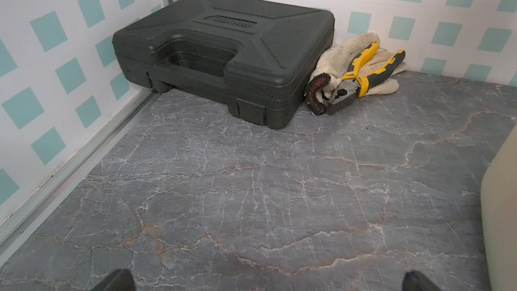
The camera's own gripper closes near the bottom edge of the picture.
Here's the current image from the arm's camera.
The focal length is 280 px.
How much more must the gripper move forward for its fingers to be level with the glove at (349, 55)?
32.7 centimetres
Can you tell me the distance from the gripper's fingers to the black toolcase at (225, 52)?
26.2 centimetres
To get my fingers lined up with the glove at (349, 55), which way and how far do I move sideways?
11.8 centimetres right
